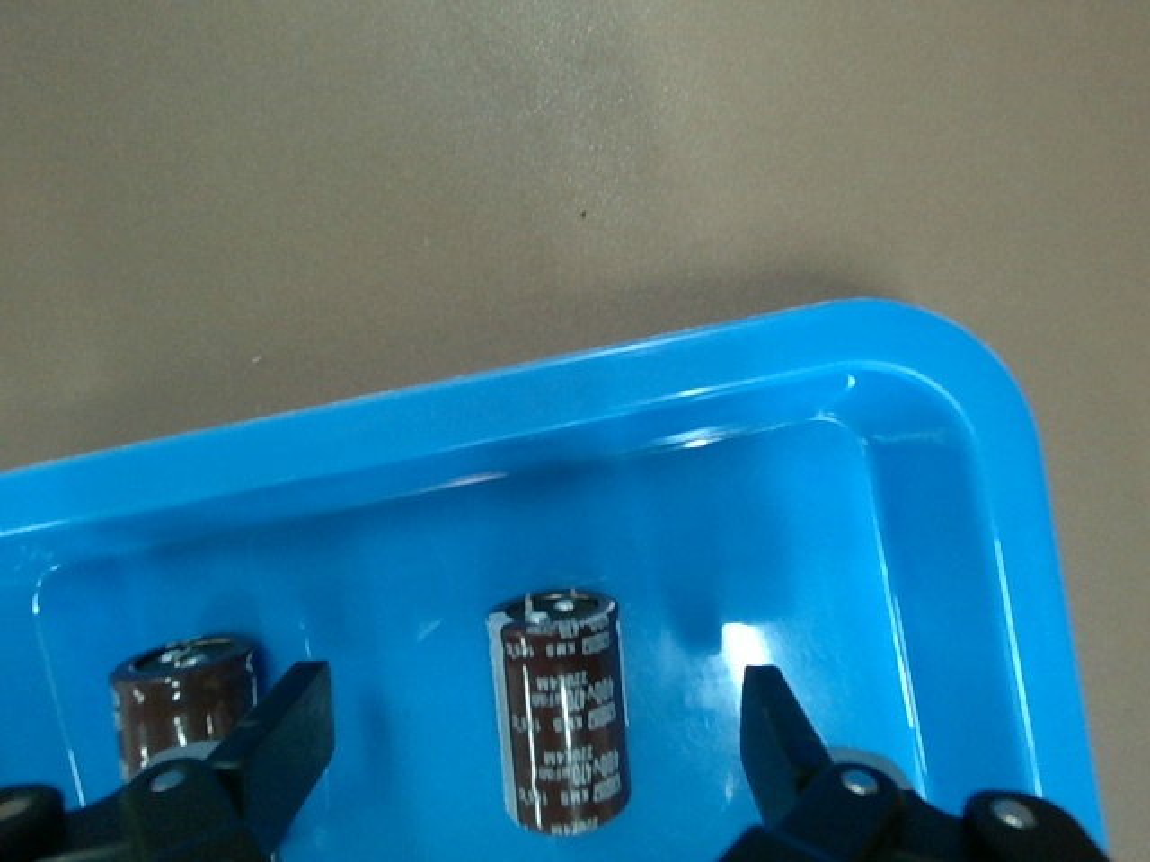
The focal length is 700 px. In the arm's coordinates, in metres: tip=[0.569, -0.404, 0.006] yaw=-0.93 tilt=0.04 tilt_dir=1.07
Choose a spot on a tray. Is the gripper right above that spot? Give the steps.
Tray: pixel (539, 424)
Going straight down, the gripper lands at: (537, 701)
Offset right in the picture: about 0.004 m
Offset up in the picture: about 0.066 m
Picture right, in the arm's axes = (cos(yaw), sin(yaw)) = (cos(-0.93), sin(-0.93)) = (0.598, -0.802)
Picture up, in the arm's axes = (-sin(yaw), cos(yaw)) = (0.802, 0.598)
Move = offset right * picture right + offset up * picture up = 0.004 * (0.598, -0.802) + 0.066 * (0.802, 0.598) = (0.055, 0.036) m
New position = tip + move = (0.569, -0.404) + (0.055, 0.036) = (0.624, -0.368) m
Distance to move = sqrt(0.055^2 + 0.036^2) = 0.066 m
Lined up (within 0.02 m)? 0.066 >= 0.02, so no
